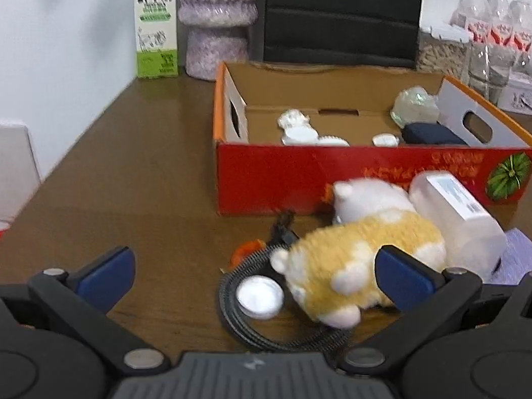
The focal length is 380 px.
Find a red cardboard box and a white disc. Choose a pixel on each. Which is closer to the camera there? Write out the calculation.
Red cardboard box: at (360, 171), depth ≈ 30.3 cm
White disc: at (259, 298), depth ≈ 23.2 cm
Compare the depths: 23.2 < 30.3
Answer: white disc
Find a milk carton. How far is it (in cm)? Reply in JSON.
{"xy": [156, 12], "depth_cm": 59.2}
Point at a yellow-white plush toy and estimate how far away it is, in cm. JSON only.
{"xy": [360, 262], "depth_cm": 19.6}
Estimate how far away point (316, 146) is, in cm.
28.7
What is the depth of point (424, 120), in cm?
45.6
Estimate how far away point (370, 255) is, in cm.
20.1
